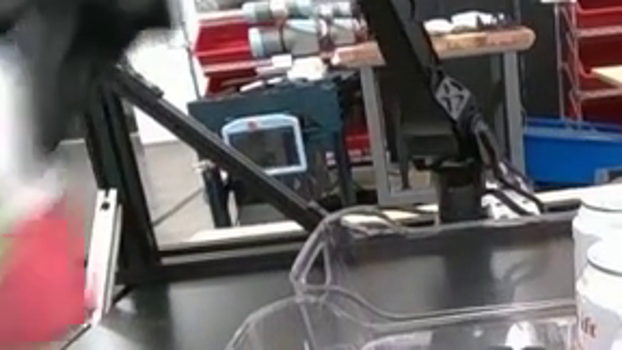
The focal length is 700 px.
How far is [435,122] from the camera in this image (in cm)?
72.0

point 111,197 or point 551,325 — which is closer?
point 551,325

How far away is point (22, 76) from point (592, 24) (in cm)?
314.7

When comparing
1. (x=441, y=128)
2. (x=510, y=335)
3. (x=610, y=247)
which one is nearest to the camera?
(x=610, y=247)

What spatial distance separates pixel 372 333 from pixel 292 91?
1.94 m

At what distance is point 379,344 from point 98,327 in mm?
297

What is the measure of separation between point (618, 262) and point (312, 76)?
2365 mm

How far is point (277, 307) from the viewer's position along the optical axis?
371mm

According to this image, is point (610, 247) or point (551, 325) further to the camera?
point (551, 325)

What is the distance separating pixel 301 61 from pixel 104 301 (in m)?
2.13

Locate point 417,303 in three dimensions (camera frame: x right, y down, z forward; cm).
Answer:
(9.5, 11.4, 61.1)

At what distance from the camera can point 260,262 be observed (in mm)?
826

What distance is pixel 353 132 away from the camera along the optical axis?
291.5 cm

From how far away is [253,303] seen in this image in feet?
2.27

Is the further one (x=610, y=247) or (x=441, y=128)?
(x=441, y=128)

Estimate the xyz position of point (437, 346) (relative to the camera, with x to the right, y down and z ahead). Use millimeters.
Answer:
(97, 132, 525)

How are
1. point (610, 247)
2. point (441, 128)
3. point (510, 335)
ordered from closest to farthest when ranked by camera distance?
point (610, 247) < point (510, 335) < point (441, 128)

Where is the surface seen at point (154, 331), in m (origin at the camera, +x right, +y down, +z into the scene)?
(-0.139, 0.144, 0.665)

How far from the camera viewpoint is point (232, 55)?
305.3cm

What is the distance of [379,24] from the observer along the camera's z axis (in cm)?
66.9

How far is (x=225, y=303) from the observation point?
0.70m

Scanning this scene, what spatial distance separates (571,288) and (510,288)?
0.05 meters

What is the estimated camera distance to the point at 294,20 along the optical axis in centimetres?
291.8
